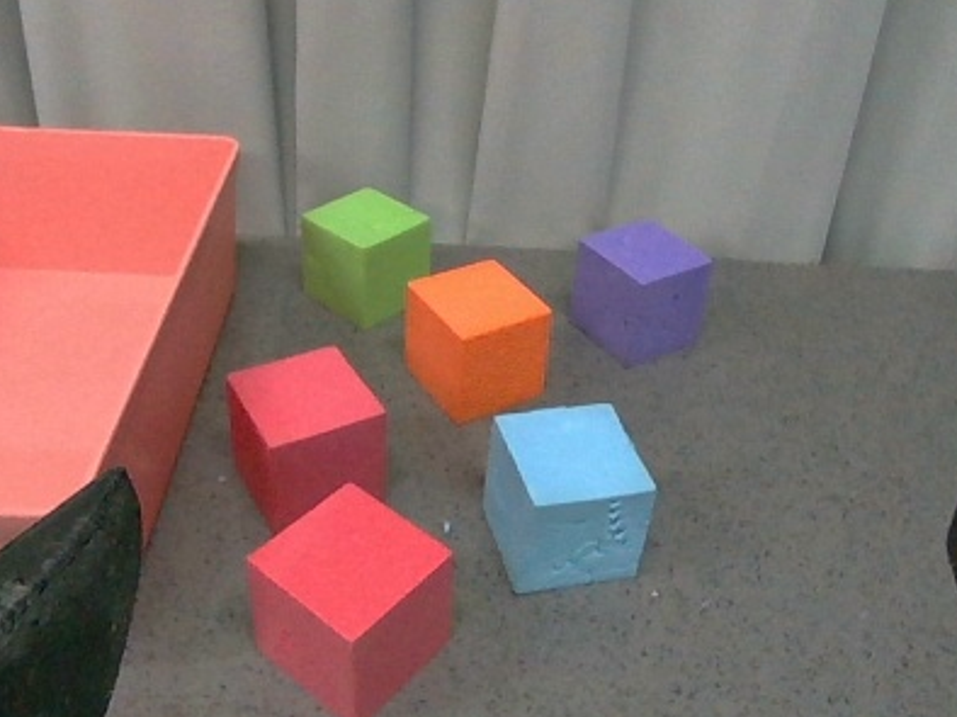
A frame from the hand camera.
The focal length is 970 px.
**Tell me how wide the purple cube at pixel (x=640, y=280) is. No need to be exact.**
about 8 centimeters

